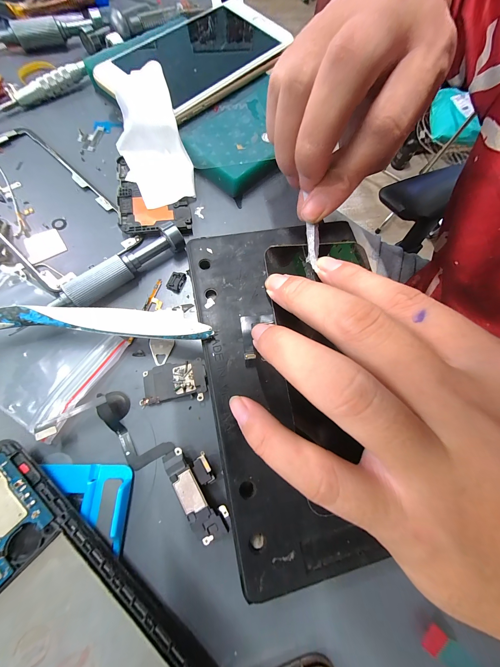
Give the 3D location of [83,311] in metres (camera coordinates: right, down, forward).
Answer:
(-0.087, -0.011, 0.121)

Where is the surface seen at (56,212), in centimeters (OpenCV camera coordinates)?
(-13.2, -8.2, 15.8)

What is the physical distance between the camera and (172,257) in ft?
0.510

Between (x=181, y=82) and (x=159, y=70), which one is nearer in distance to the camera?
(x=159, y=70)

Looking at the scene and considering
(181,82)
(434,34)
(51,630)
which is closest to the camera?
(51,630)

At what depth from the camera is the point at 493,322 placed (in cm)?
19.7

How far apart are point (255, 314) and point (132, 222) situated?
0.353ft

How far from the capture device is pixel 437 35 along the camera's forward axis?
10.6 centimetres

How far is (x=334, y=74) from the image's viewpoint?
3.65 inches

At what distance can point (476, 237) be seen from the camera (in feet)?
0.682

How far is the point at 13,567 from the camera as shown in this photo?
87 mm

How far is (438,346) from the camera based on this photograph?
0.298 ft

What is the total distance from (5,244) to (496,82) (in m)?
0.407

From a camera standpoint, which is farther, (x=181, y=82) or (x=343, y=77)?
(x=181, y=82)

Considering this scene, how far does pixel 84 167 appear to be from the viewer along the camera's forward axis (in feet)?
0.559

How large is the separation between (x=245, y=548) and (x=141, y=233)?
0.596 feet

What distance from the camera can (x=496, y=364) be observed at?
8.1cm

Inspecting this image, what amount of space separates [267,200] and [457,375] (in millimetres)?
163

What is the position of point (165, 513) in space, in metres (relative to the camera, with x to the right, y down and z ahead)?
(-0.041, 0.087, 0.111)

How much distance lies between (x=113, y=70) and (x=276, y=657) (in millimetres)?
355

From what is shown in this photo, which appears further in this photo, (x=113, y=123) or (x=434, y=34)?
(x=113, y=123)

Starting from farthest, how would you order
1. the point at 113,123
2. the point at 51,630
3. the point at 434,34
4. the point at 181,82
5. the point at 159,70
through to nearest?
the point at 181,82 > the point at 113,123 > the point at 159,70 > the point at 434,34 > the point at 51,630
